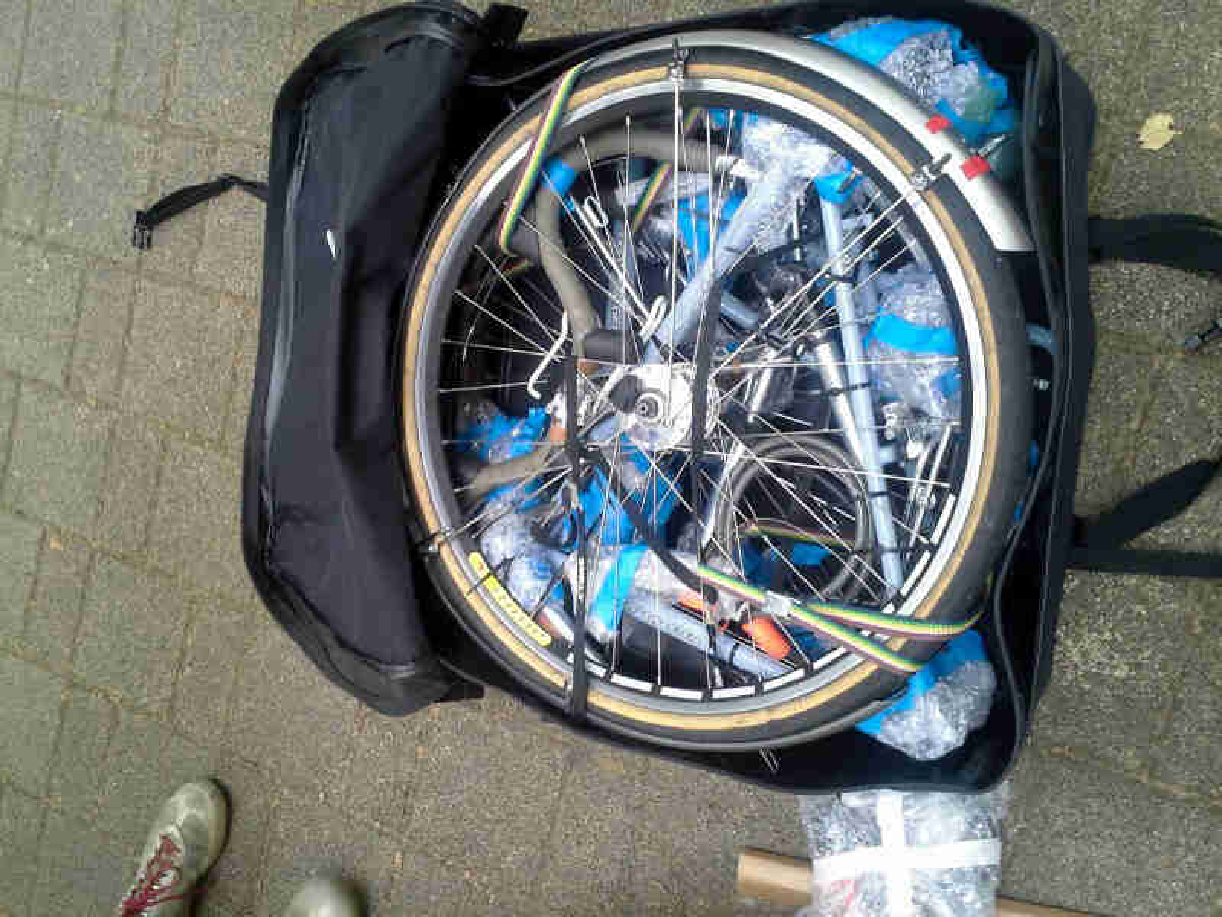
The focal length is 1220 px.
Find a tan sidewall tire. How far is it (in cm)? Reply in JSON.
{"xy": [481, 605], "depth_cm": 125.8}
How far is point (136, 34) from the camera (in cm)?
168.4
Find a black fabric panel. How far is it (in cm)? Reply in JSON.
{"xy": [347, 350], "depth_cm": 120.6}
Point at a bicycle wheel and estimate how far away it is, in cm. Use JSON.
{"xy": [720, 402], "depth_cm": 115.7}
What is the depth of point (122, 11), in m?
1.70
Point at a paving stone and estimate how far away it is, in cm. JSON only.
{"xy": [1115, 665], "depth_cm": 128.4}
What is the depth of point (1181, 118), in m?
1.25
